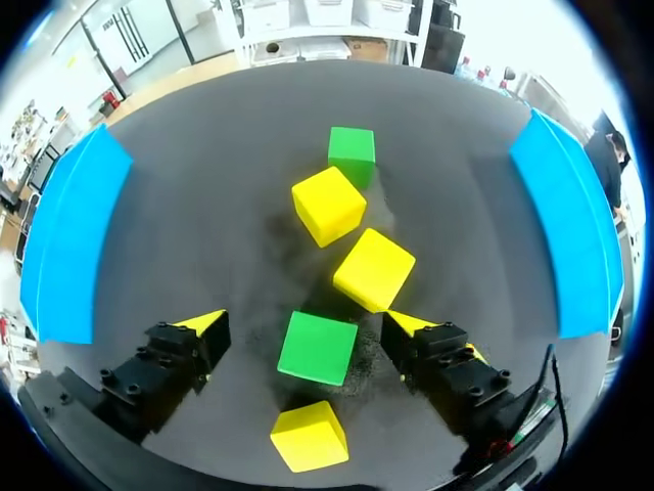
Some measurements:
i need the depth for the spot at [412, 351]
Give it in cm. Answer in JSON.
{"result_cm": 7.1}
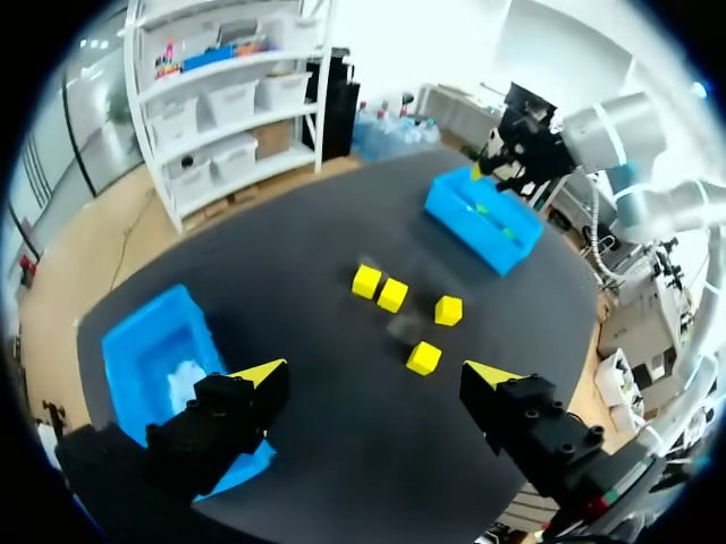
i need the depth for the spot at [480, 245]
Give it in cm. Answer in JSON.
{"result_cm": 41.9}
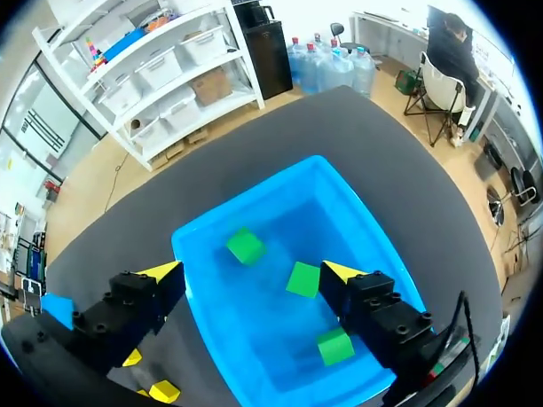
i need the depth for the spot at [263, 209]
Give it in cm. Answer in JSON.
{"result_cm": 19.0}
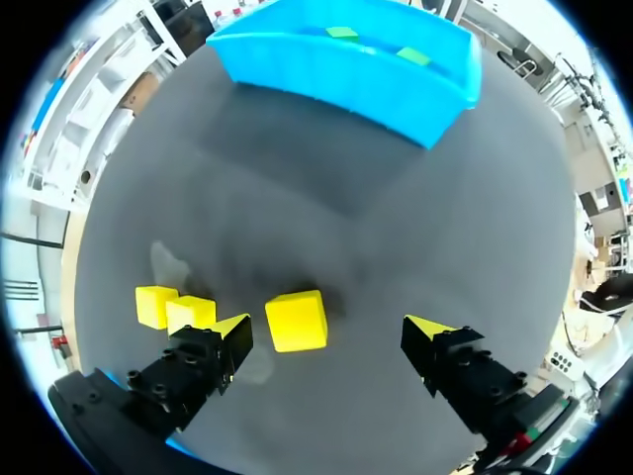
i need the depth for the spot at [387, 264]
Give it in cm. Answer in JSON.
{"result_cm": 14.3}
